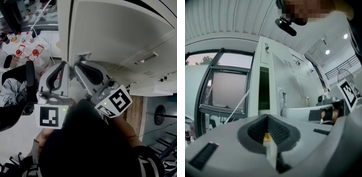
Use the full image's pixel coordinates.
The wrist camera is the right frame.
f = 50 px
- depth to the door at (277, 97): 12.0 cm
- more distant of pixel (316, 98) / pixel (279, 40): pixel (279, 40)
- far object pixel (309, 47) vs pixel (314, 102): pixel (309, 47)
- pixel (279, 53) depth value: 38.3 cm
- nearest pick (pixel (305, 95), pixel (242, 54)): pixel (305, 95)
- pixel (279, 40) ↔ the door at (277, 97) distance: 184.0 cm
